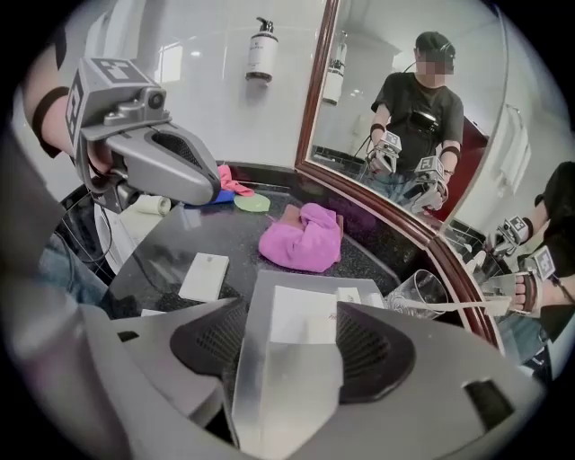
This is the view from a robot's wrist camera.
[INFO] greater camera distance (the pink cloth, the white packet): pink cloth
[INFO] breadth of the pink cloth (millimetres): 154
